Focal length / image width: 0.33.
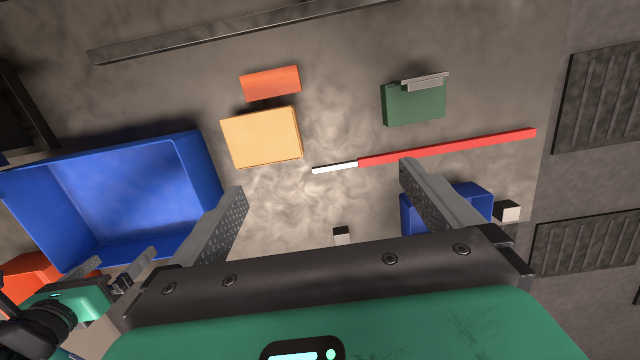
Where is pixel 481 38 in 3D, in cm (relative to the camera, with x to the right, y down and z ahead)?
(38.0, -33.3, 54.1)

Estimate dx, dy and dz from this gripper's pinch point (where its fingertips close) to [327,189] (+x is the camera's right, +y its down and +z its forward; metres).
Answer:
(0.022, 0.026, 0.521)

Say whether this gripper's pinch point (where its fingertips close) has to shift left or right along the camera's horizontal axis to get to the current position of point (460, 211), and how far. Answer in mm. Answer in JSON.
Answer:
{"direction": "right", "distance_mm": 60}

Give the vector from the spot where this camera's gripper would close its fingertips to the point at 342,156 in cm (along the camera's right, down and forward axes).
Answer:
(6.3, -6.9, 48.2)

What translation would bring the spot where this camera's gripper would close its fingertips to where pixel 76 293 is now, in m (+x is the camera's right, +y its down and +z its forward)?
(-0.358, 0.164, 0.173)

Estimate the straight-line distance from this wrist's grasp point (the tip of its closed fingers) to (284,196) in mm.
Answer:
541

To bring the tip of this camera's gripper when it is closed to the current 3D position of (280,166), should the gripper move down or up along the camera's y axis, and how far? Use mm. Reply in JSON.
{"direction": "up", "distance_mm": 41}

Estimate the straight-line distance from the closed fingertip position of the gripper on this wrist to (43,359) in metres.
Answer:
0.447

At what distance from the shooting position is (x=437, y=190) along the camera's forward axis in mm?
114

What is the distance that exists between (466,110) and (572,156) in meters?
1.616

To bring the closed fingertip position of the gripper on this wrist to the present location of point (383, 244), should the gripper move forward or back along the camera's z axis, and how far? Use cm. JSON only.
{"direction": "back", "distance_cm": 9.1}

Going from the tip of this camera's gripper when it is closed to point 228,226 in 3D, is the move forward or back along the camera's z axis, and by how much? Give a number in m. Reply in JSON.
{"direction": "back", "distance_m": 0.027}

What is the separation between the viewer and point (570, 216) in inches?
67.81

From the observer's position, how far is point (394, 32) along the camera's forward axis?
0.535 meters

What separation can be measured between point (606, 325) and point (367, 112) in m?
3.421

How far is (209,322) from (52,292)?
495 millimetres

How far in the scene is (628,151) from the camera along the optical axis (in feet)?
5.034

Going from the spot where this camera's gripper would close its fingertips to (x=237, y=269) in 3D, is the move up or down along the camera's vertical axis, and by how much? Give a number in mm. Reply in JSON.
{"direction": "down", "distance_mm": 27}

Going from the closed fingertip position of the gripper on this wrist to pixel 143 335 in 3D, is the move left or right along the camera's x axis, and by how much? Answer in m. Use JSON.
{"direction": "left", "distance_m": 0.047}

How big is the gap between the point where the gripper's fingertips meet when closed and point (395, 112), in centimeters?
46.1
